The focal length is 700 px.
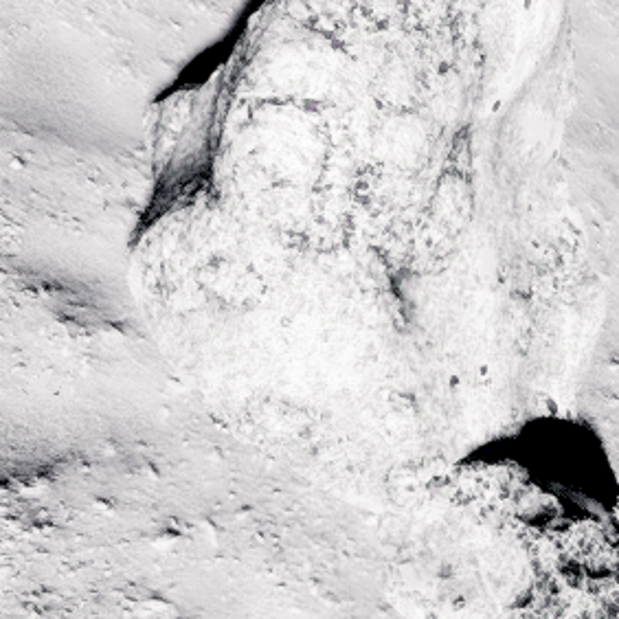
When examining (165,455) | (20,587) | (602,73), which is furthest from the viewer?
(602,73)

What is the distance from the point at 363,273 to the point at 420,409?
3.13 ft

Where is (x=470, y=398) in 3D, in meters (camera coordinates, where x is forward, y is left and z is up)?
(4.80, -1.14, -0.62)

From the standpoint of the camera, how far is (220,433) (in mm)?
4563

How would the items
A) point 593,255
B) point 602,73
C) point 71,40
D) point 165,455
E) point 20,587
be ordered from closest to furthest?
point 20,587
point 165,455
point 71,40
point 593,255
point 602,73

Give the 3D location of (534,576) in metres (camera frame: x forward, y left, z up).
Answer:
(4.38, -1.52, -1.80)

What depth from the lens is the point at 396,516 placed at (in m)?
4.67

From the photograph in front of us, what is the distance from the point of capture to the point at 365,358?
422cm

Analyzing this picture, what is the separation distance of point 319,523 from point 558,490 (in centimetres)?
175

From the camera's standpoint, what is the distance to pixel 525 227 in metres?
5.44

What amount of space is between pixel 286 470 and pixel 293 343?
0.93 metres

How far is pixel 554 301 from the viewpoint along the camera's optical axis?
5591 millimetres

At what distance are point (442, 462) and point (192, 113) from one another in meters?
2.72

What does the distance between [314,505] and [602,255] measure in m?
4.14

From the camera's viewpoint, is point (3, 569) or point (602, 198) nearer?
point (3, 569)

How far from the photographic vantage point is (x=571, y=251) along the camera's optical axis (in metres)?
5.73

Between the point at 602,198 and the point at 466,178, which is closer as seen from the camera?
the point at 466,178

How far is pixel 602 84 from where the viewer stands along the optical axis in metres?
8.01

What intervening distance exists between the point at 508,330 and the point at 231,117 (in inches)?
95.9

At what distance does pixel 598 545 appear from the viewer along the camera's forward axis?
14.8 feet

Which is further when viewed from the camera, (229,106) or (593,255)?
(593,255)

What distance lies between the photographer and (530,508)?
457 centimetres

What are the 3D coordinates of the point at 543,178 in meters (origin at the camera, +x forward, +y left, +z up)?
(5.62, -1.88, 1.03)
